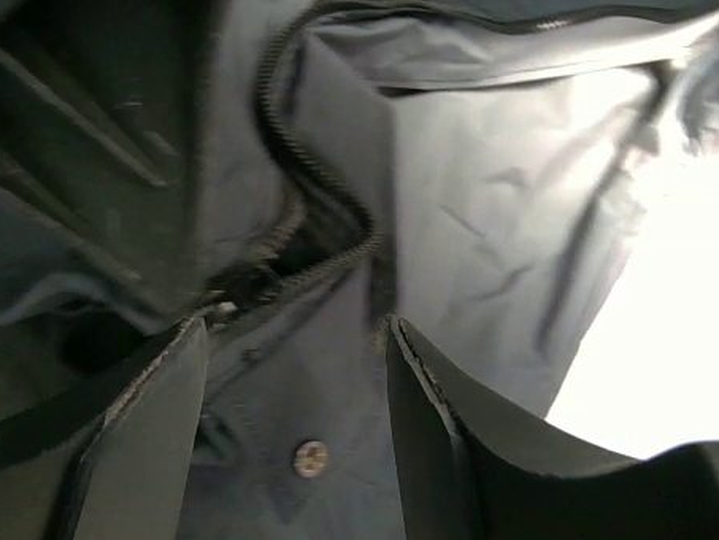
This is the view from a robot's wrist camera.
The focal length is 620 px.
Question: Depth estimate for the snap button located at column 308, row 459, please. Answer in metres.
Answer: around 0.185 m

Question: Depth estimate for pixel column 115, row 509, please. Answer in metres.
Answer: around 0.085 m

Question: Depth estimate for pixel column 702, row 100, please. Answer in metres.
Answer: around 0.414 m

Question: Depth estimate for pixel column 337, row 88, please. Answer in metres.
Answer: around 0.268 m

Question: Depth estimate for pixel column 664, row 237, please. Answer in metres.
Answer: around 0.438 m

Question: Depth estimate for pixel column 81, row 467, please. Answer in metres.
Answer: around 0.073 m

